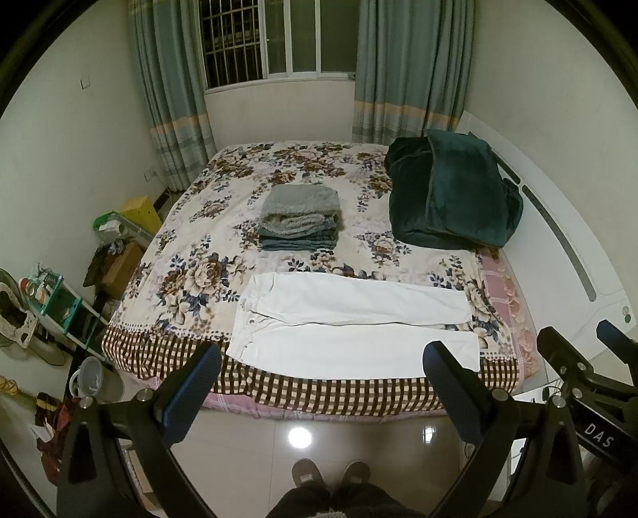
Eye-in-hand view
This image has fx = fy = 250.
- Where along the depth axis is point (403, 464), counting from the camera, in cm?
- About 82.8 cm.
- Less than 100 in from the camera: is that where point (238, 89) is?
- yes
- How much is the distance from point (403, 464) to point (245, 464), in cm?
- Looks like 74.3 cm.
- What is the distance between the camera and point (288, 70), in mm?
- Close to 1550 mm.
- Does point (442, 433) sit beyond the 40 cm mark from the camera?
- yes
